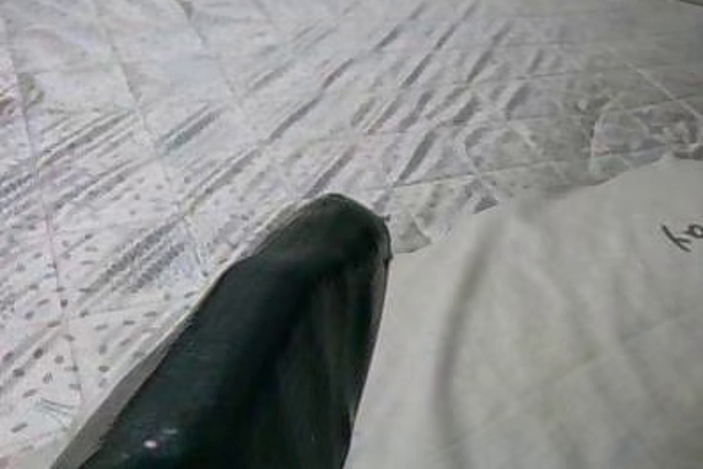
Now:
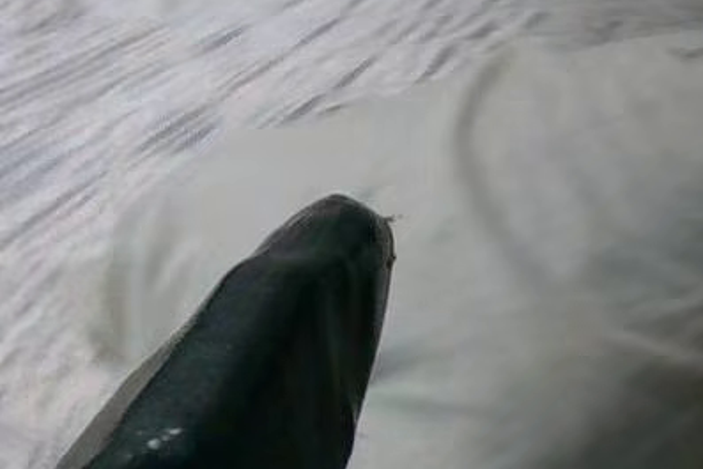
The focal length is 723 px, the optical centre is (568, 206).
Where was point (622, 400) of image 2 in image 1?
out of view
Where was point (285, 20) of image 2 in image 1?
[258, 104]
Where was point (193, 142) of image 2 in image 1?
[157, 272]
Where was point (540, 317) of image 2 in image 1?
out of view
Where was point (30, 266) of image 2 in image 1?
out of view
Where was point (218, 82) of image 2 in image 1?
[185, 189]
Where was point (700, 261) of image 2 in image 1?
out of view
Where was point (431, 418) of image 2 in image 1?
out of view
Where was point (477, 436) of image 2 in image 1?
out of view
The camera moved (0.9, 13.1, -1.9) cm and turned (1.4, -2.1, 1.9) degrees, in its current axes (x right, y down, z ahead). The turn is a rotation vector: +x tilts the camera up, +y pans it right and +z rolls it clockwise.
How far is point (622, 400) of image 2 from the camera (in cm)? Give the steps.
In image 1: out of view, so can't triangulate
Estimated depth ≈ 28.4 cm
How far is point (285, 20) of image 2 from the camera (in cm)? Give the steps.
In image 1: (258, 104)
Lens distortion: small
Corrected for the turn = (258, 104) rotated by (-1.4, 2.1, -1.9) degrees = (287, 133)
Shift in y = 133 - 20 = 113 px
Pixels from centre = 133 - 206 = -73 px
Depth = (focal length * move down - pixels from centre * move ahead) / shift = (723 * 13.1 - (-73) * (-1.9)) / 113 = (9471.3 - 138.7) / 113 = 9332.6 / 113 = 82.6 cm
